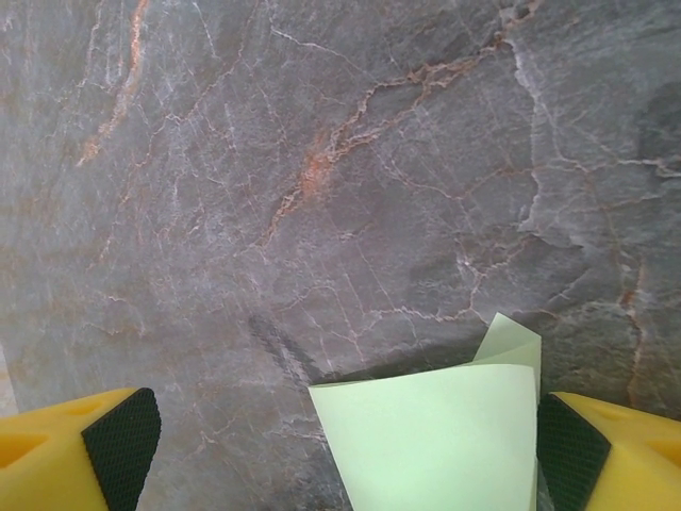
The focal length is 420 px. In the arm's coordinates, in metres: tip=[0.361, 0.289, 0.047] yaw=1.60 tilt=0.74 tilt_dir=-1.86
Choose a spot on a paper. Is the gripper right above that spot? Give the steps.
Paper: pixel (433, 441)
Where the gripper would land: (414, 361)
Error right in the image ≈ 0.009 m
Error up in the image ≈ -0.018 m
Image right, in the arm's axes = (cos(yaw), sin(yaw)) = (cos(1.60), sin(1.60)) = (-0.029, 1.000)
Image up, in the arm's axes = (-sin(yaw), cos(yaw)) = (-1.000, -0.029)
Move = error right × image right + error up × image up = 0.009 × (-0.029, 1.000) + (-0.018) × (-1.000, -0.029) = (0.018, 0.010) m
Target = tip + move = (0.361, 0.289) + (0.018, 0.010) = (0.379, 0.299) m
Length of the move = √(0.018² + 0.010²) = 0.021 m
Lined up (within 0.02 m)? 0.021 ≥ 0.02, so no
